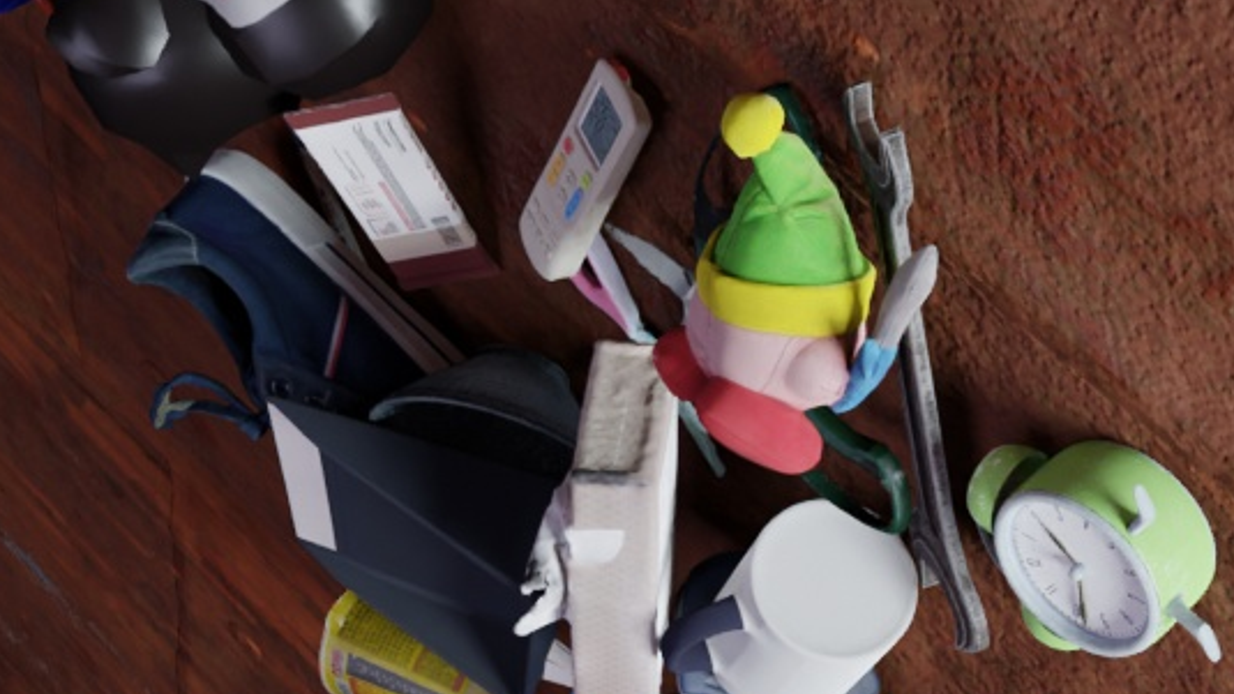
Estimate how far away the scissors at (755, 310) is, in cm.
92.4
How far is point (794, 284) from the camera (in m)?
0.785
